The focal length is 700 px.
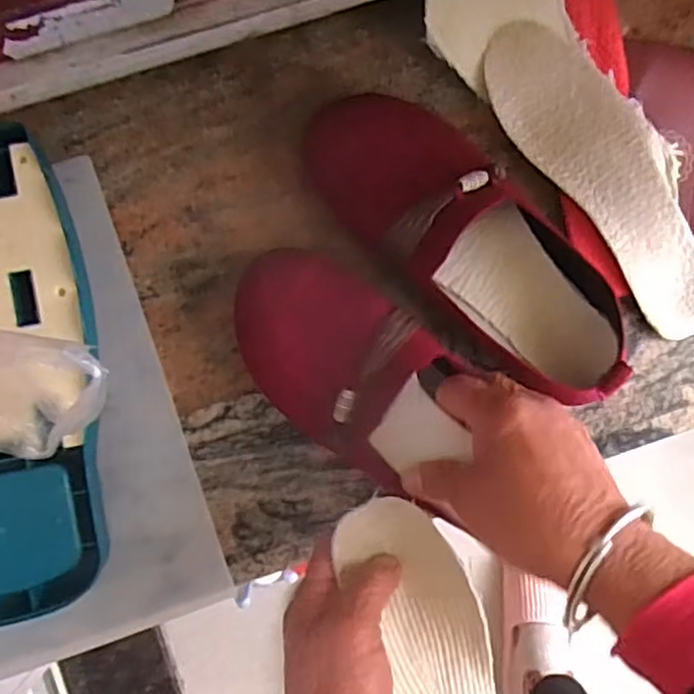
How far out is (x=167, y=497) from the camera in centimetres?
44.3

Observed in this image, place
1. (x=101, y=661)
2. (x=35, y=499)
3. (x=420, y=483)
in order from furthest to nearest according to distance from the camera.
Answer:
(x=101, y=661), (x=35, y=499), (x=420, y=483)

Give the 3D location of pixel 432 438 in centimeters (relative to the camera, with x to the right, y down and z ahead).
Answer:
(4.6, 4.9, 37.4)

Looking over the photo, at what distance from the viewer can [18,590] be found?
0.407 meters

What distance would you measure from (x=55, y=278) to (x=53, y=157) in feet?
0.301

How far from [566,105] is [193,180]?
0.244m

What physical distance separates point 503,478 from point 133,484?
0.803 ft

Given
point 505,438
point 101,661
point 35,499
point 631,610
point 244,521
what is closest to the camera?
point 631,610

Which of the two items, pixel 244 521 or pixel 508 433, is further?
pixel 244 521

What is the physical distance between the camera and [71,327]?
1.305ft

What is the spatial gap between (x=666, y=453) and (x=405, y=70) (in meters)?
0.752

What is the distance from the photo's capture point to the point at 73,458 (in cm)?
40.2

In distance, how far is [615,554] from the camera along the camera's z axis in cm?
27.7

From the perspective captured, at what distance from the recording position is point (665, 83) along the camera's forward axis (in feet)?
1.542

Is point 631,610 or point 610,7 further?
point 610,7

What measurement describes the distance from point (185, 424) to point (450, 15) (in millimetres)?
299

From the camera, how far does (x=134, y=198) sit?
449mm

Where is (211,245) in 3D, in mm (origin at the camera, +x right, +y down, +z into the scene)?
(-88, -66, 450)

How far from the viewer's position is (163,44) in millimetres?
380

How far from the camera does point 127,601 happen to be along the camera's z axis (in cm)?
43.8

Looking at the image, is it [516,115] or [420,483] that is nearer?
[420,483]

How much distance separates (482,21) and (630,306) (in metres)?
0.201

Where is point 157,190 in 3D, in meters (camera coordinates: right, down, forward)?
(-0.123, -0.101, 0.450)
